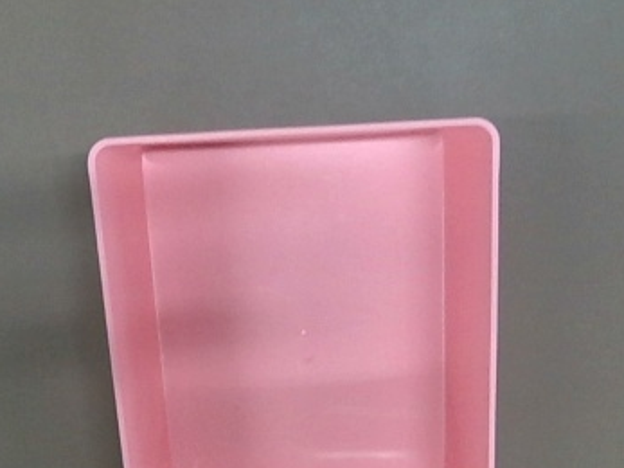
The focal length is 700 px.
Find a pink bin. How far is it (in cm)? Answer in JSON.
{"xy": [297, 276], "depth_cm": 52.0}
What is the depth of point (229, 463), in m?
0.557
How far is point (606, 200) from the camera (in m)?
0.506
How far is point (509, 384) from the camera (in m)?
0.539
